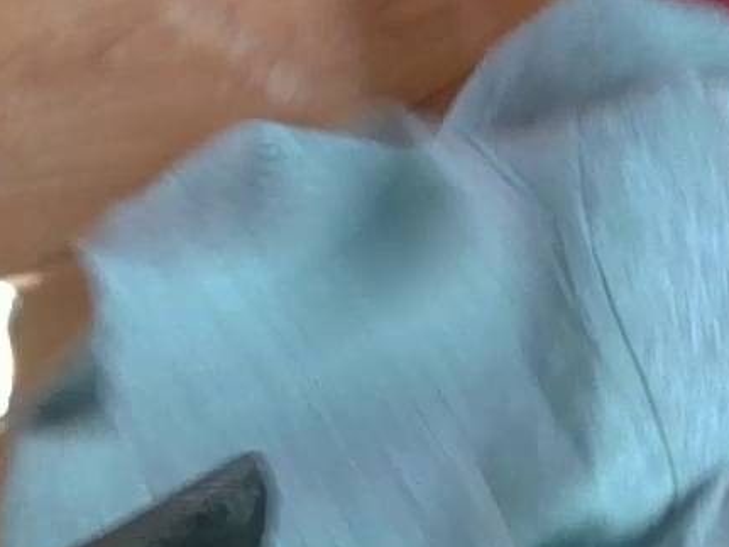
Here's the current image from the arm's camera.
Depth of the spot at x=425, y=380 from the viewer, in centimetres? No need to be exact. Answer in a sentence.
The camera sees the spot at x=425, y=380 at a depth of 25 cm.
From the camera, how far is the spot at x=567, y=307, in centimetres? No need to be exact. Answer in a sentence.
Measured from the camera, the spot at x=567, y=307 is 25 cm away.
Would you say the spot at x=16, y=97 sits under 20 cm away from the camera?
No
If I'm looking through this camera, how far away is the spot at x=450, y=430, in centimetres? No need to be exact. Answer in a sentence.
From the viewpoint of this photo, the spot at x=450, y=430 is 25 cm away.
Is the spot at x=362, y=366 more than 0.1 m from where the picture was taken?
Yes
